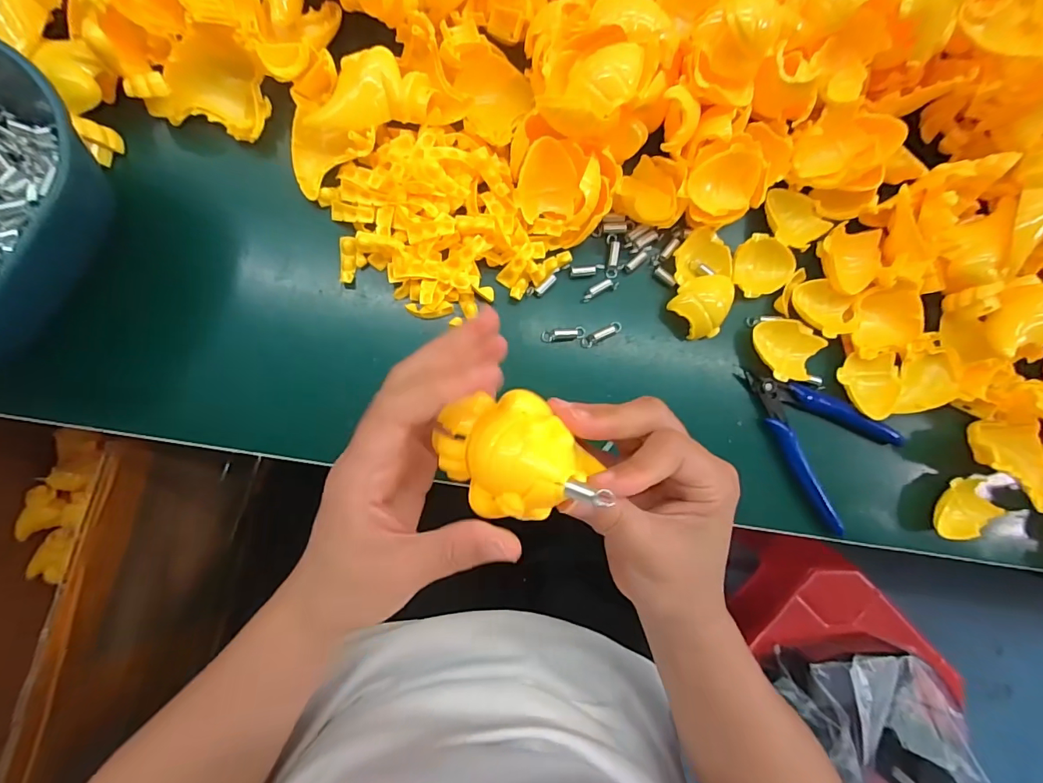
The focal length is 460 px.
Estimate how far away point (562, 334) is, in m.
0.29
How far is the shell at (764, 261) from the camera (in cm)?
30.7
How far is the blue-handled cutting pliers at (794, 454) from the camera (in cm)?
31.1
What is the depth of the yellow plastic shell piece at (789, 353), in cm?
30.7
